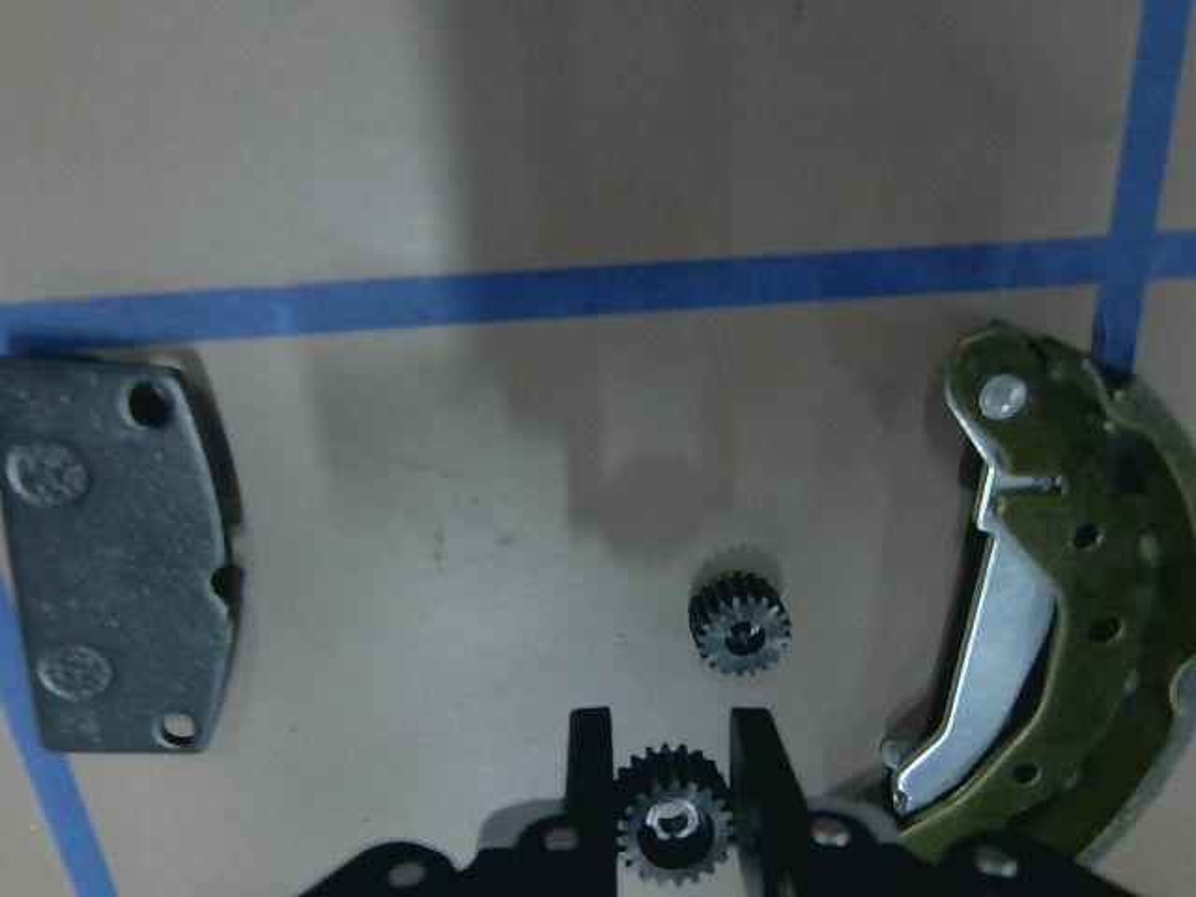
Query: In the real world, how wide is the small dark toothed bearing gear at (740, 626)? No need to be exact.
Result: 21 mm.
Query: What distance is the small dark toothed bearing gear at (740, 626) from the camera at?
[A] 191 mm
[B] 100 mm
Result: A
